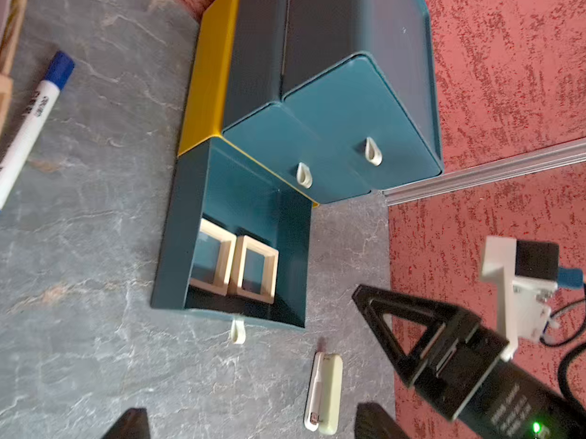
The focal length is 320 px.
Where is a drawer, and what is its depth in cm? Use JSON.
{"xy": [346, 105], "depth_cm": 25.1}
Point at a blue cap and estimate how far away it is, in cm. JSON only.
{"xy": [59, 72], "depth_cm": 27.0}
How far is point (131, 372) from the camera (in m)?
0.295
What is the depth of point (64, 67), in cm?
27.4
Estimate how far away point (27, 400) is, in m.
0.236
